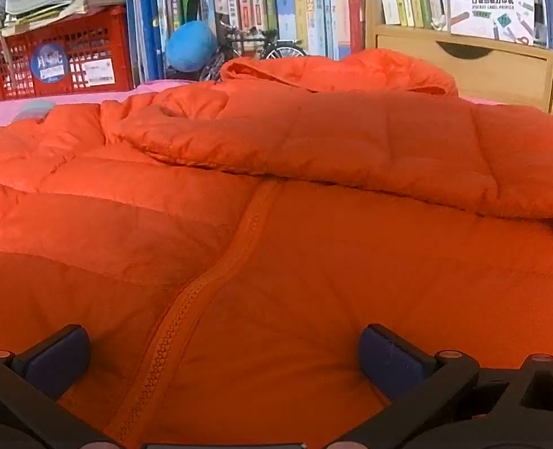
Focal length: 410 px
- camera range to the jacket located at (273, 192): 225 millimeters
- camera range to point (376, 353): 120 millimeters
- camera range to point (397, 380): 103 millimeters
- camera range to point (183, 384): 125 millimeters
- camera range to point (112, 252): 183 millimeters
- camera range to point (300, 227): 198 millimeters
